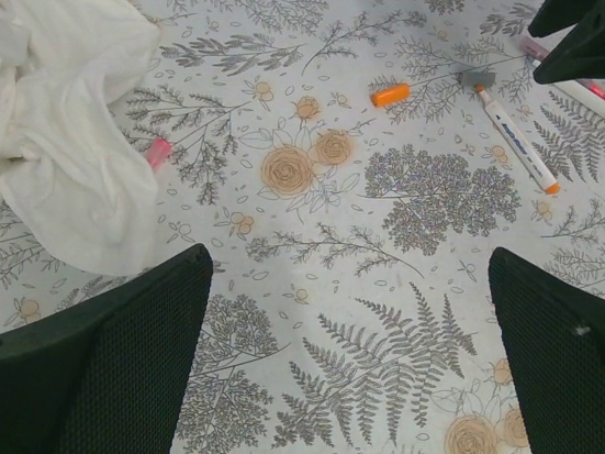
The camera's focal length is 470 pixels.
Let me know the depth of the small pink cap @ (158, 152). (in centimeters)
33.6 cm.
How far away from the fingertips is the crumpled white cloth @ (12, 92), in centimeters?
25.5 cm.
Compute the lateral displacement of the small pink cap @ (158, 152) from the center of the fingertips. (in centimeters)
Left: 14.2 cm.
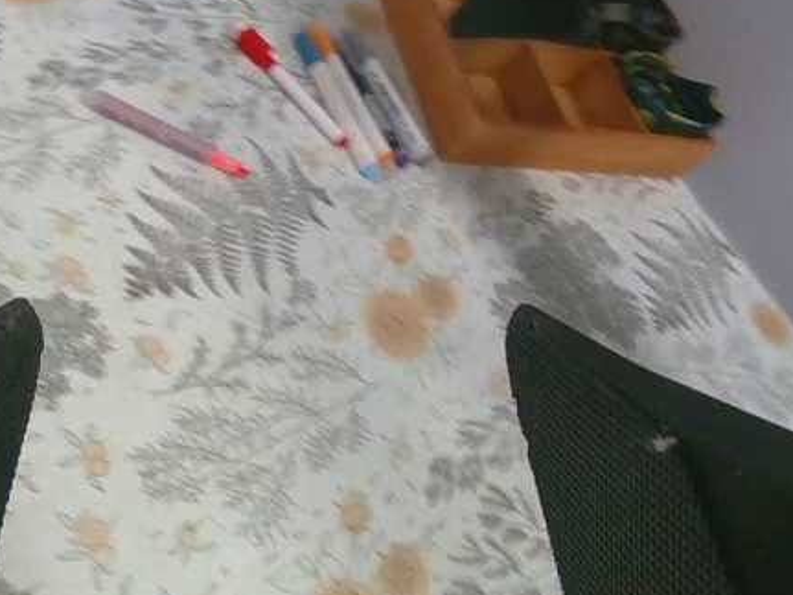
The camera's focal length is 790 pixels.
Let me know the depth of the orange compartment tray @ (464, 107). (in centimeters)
54.8 cm.
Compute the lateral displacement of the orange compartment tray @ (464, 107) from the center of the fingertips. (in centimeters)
Right: 12.3 cm.
